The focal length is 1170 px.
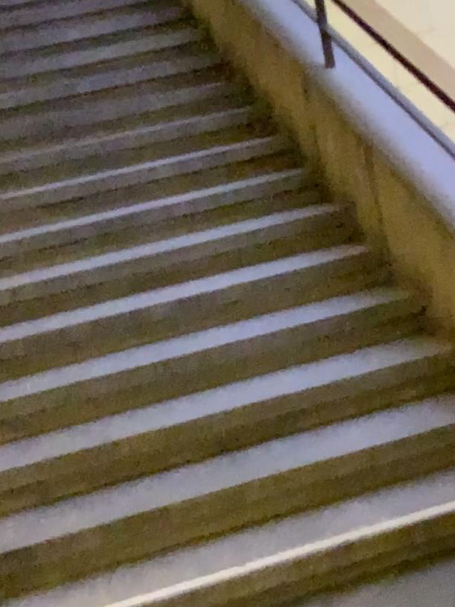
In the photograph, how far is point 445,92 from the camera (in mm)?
3991

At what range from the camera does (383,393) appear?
4.09 metres

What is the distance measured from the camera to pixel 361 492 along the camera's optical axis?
371 cm

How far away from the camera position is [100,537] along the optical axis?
365 cm

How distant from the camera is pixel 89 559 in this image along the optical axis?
3585 mm

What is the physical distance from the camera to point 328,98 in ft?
16.3

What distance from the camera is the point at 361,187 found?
4740 millimetres

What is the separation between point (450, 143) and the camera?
420cm

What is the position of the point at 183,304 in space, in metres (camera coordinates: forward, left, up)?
(4.59, 0.17, 0.00)

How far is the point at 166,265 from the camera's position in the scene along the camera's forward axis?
15.8 ft
